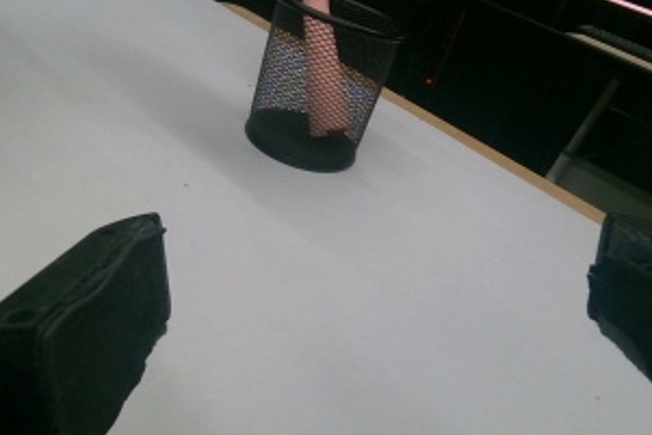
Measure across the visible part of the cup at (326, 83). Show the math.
True size: about 7.8 cm
Edges: (260, 69), (378, 95)
Apparent size = sqrt((378 - 260)^2 + (95 - 69)^2) = 121 px
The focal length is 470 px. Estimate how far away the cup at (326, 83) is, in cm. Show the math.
Depth = focal length * true size / apparent size = 470 * 7.8 / 121 = 30.3 cm
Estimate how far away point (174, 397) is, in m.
0.15
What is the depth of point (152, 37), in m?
0.43
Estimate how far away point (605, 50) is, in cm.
103.2
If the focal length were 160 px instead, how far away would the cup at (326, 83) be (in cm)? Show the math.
Depth = focal length * true size / apparent size = 160 * 7.8 / 121 = 10.3 cm
